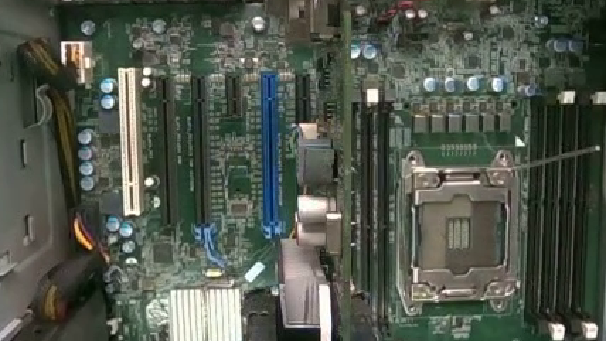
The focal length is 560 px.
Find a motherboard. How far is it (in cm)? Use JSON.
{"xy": [467, 87], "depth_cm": 33.1}
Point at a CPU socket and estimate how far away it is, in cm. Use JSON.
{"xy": [459, 217], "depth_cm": 34.1}
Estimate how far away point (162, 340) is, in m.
0.34
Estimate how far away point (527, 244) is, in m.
0.35
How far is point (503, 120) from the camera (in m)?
0.33
